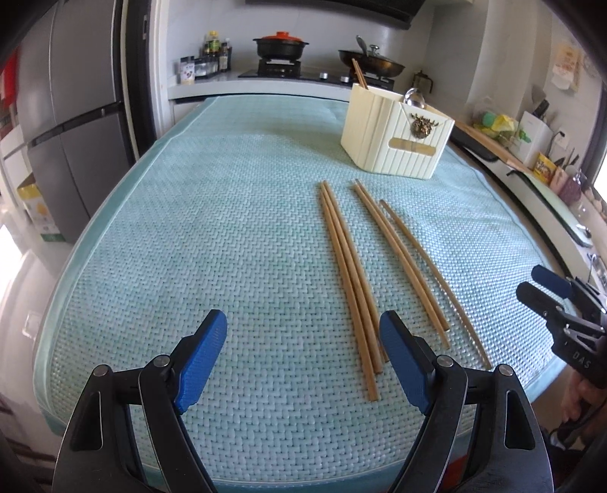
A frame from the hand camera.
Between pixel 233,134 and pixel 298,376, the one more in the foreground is pixel 298,376.
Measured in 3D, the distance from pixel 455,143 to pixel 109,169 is 136.8 centimetres.
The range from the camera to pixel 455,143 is 64.0 centimetres.
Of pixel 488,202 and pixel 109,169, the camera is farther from pixel 109,169.
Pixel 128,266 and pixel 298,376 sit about 18.0 centimetres from each other.
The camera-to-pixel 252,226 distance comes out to 23.3 centimetres.
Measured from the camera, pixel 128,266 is 17.8 centimetres away.
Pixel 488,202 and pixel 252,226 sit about 46.9 centimetres from each other.
